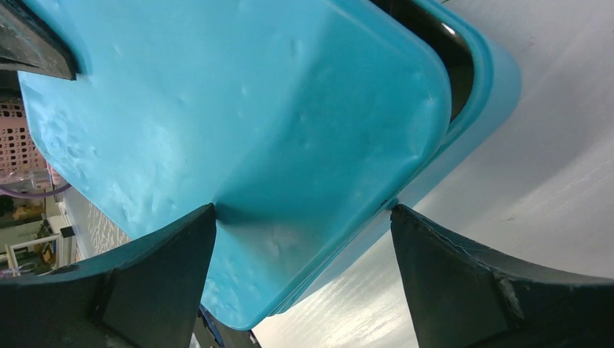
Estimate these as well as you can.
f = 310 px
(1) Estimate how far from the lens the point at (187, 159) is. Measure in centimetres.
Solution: 14.0 centimetres
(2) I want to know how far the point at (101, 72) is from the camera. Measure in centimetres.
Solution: 14.2 centimetres
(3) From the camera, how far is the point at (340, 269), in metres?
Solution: 0.211 metres
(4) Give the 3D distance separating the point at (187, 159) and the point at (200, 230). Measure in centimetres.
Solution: 3.4 centimetres
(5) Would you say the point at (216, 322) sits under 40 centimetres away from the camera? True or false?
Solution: True
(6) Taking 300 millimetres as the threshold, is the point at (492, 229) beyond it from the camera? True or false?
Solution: False
